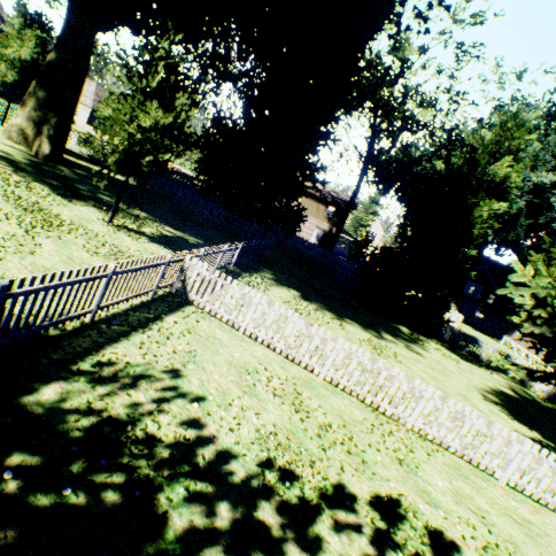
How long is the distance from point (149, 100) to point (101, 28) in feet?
83.1

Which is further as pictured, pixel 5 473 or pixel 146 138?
pixel 146 138

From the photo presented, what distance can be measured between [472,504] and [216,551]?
6.31m

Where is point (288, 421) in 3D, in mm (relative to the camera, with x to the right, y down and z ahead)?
(183, 2850, 7682)

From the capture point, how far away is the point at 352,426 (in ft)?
28.9

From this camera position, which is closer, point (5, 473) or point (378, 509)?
point (5, 473)

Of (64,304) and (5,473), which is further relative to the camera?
(64,304)

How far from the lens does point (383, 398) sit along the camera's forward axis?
11.1 meters

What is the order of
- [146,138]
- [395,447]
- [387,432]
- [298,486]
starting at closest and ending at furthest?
1. [298,486]
2. [395,447]
3. [387,432]
4. [146,138]

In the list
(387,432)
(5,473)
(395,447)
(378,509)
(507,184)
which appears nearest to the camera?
(5,473)

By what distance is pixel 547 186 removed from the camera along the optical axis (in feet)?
131

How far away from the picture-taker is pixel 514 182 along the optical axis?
23.8 m

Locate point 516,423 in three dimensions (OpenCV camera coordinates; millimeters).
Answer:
(9524, 5776, 16029)

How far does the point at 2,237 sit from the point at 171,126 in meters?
7.02

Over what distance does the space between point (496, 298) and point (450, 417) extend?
192ft

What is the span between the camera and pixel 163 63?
11.7 meters

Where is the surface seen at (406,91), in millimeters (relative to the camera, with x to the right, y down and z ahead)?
(11637, -17204, 33369)

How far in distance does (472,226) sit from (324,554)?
22.9 meters

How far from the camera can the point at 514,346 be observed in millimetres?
42717

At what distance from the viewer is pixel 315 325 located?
33.3ft

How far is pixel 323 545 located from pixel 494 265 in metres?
67.9

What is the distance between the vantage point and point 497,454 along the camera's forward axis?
9.89 meters

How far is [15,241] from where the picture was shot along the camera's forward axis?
883 cm
